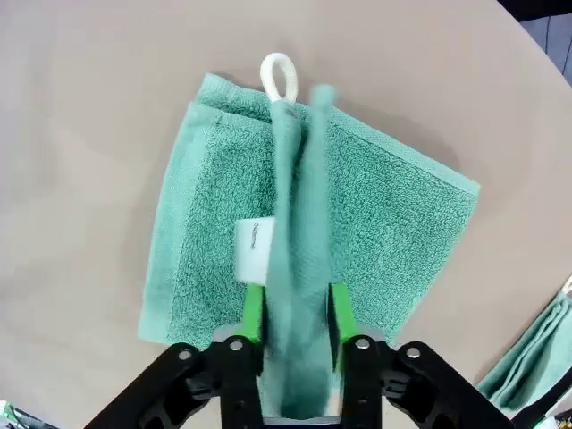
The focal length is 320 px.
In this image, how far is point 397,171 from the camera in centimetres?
17.2

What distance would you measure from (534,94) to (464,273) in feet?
0.513

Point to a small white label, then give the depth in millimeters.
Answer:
(252, 251), 162 millimeters

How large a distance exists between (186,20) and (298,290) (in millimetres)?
150

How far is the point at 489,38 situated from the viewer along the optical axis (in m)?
0.161

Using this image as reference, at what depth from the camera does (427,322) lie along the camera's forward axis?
0.258m

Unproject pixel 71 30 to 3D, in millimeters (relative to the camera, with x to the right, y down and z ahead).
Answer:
(-123, -109, 133)

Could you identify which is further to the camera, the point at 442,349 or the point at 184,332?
the point at 442,349

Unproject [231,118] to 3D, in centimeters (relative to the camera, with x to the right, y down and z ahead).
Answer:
(-2.9, -5.4, 16.3)

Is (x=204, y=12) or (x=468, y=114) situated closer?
(x=204, y=12)

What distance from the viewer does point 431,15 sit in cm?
15.4

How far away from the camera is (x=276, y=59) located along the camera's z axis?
0.518 feet

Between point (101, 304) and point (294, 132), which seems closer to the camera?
point (294, 132)

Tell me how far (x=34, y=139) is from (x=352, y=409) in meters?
0.220

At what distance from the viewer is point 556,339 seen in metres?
0.269

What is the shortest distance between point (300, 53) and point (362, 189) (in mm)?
82

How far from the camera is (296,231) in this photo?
153 mm

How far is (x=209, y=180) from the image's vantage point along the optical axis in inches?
6.80
